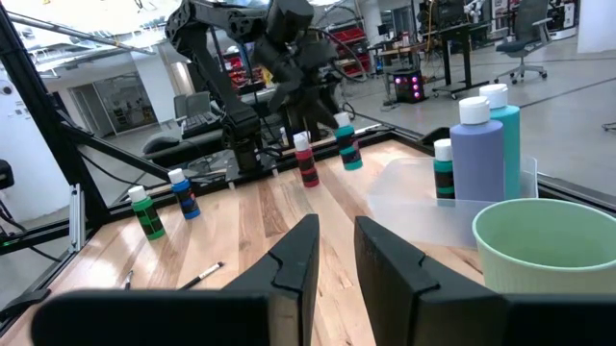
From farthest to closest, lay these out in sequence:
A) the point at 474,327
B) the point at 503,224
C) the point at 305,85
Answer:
the point at 305,85, the point at 503,224, the point at 474,327

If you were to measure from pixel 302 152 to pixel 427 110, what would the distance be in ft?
12.751

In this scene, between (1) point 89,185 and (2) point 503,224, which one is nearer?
(2) point 503,224

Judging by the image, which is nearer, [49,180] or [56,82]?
[49,180]

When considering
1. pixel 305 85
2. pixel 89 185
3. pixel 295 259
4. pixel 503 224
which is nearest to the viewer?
pixel 295 259

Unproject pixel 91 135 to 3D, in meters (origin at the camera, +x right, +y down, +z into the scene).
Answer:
(-0.464, -0.085, 0.661)

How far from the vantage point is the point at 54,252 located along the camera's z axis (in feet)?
2.288

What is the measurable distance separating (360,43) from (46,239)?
188.19 inches

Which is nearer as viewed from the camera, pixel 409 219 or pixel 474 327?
pixel 474 327

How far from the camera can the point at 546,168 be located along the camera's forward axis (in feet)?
7.353

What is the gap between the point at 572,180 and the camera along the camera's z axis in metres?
2.020

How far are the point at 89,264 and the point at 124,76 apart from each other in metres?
4.709

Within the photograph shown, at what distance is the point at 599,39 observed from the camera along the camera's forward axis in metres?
4.254

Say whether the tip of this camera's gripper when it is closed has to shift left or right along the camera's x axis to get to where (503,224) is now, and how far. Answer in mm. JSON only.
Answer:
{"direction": "right", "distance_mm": 142}

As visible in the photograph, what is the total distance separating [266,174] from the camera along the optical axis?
75.5 centimetres

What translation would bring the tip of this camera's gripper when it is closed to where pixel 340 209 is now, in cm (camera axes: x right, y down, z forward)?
(4.1, 3.7, 41.4)

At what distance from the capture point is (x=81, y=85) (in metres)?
4.195

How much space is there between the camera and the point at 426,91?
15.677 ft

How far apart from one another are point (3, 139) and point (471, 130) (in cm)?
426.0

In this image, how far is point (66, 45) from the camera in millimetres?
4000

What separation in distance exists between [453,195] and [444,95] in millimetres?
4746

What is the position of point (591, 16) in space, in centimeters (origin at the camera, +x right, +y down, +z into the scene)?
(385.8, -217.8, 424.0)

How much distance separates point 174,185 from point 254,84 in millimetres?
903

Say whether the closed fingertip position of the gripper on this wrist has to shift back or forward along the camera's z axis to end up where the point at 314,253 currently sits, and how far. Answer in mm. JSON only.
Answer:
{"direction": "back", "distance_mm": 29}

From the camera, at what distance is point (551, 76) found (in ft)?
13.956

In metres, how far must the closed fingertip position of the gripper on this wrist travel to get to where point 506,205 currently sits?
0.195

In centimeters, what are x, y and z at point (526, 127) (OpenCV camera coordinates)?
(212.4, -47.6, 303.1)
